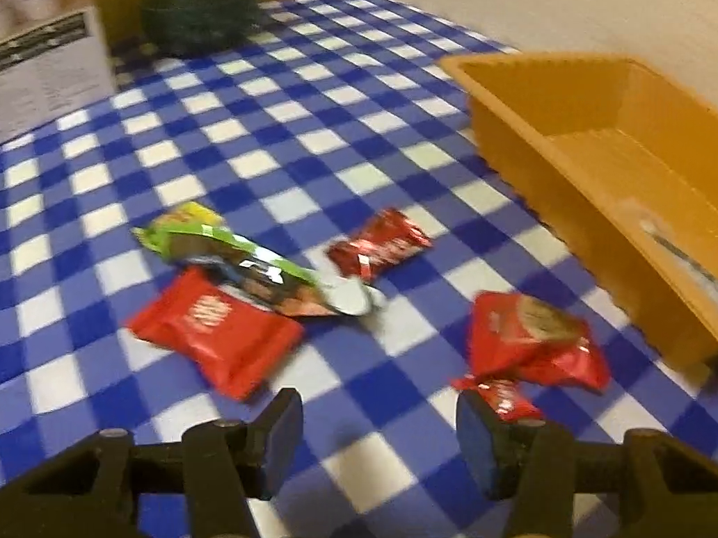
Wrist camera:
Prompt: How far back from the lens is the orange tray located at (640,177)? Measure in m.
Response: ~0.367 m

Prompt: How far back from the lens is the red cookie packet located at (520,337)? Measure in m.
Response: ~0.220 m

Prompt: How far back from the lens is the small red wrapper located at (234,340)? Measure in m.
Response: ~0.216 m

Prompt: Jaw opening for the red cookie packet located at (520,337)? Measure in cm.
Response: ~3.7 cm

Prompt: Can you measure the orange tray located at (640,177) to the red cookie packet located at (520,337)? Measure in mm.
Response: ~229 mm

